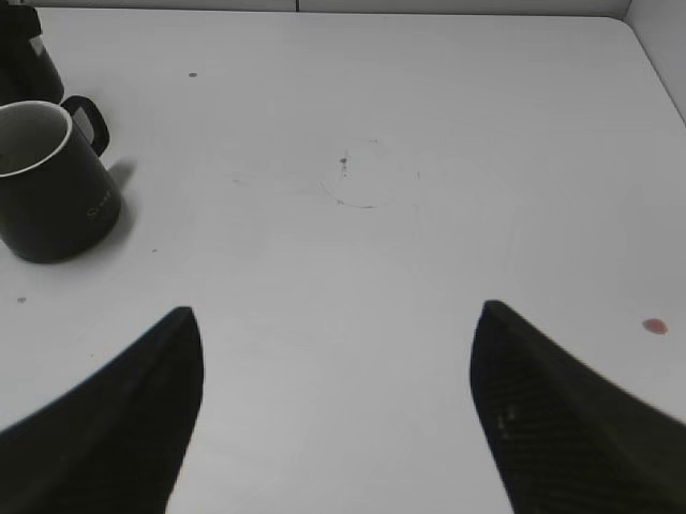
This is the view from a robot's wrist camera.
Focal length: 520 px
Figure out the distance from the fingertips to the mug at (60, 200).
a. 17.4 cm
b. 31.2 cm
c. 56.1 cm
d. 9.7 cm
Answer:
b
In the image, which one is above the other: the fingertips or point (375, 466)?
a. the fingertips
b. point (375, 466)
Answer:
a
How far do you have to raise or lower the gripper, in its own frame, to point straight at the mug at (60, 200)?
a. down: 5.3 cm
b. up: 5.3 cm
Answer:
a
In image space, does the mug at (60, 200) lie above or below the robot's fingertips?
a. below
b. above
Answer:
b
